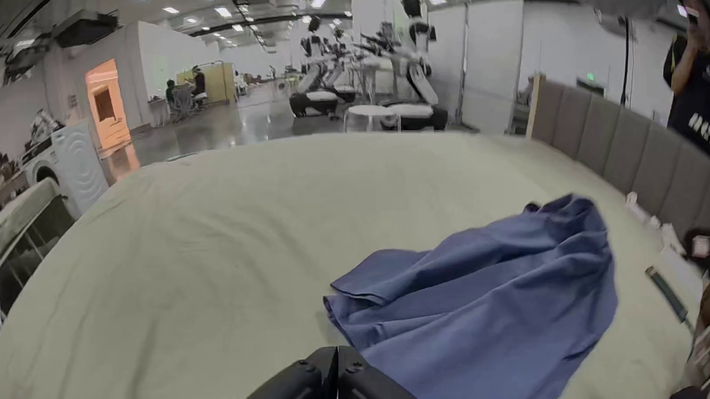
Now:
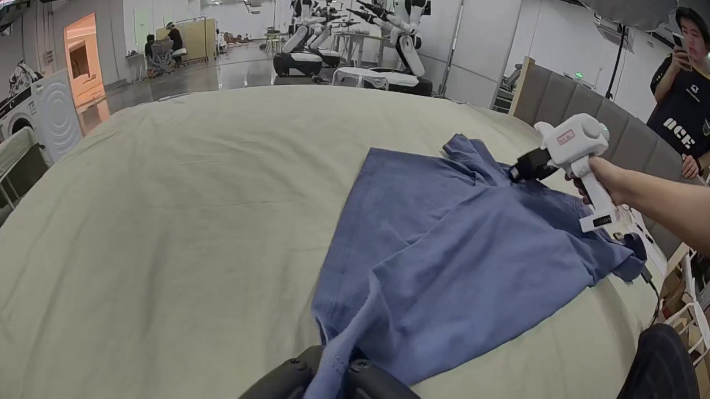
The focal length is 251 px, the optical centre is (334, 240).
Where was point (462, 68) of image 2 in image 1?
[475, 90]
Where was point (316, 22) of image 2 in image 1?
[328, 60]
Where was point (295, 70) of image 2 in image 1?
[312, 110]
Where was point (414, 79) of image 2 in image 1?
[428, 109]
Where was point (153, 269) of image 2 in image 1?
[142, 373]
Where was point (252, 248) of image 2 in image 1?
[225, 363]
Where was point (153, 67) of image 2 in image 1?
[176, 111]
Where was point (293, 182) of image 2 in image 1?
[274, 279]
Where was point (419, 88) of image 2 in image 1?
[435, 118]
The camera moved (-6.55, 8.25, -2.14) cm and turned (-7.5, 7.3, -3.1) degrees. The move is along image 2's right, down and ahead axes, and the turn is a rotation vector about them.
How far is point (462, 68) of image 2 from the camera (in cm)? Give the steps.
Same point in image 1: (475, 90)
Lens distortion: too large to triangulate
Depth by eye ~ 252.9 cm
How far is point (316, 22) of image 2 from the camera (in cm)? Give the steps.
Same point in image 1: (328, 60)
Lens distortion: too large to triangulate
Depth by eye ~ 266.0 cm
